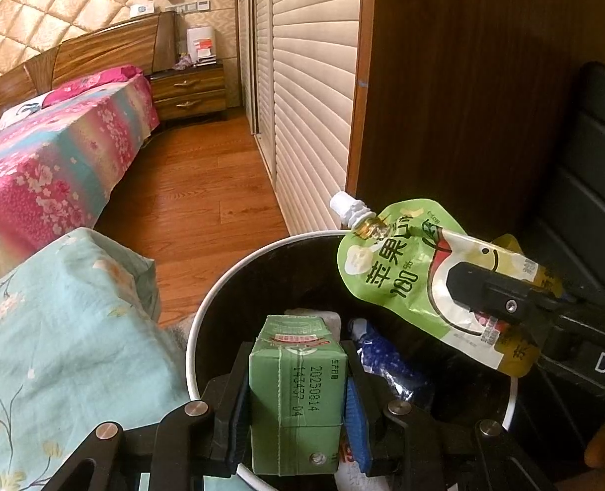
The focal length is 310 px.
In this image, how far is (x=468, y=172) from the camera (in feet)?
1.252

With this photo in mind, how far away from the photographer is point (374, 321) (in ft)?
0.891

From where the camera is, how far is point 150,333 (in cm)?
20.5

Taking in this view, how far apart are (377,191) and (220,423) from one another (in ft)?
1.125

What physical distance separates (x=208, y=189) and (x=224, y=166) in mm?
226

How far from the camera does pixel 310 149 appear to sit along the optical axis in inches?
27.78

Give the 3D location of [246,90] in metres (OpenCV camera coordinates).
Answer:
(-0.371, -1.049, 1.891)

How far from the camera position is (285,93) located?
852 mm

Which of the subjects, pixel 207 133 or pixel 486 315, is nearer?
pixel 486 315

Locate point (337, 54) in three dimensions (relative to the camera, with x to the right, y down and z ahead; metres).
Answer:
(0.056, -0.308, 0.431)

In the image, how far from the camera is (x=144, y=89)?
65.45 inches

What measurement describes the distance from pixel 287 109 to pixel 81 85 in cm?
152.8

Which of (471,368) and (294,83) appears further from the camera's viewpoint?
(294,83)

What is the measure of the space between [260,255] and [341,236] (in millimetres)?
66

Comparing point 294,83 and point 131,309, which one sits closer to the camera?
point 131,309

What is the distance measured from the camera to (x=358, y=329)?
0.876 ft

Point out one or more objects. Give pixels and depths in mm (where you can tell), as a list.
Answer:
- dark wooden wardrobe panel (481, 81): 296 mm
- green drink carton (295, 394): 87 mm
- light blue floral cushion (14, 359)
- pouch (407, 275): 142 mm
- round white-rimmed trash bin (195, 324): 163 mm
- pink floral bed (19, 180)

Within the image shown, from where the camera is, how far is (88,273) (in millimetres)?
243
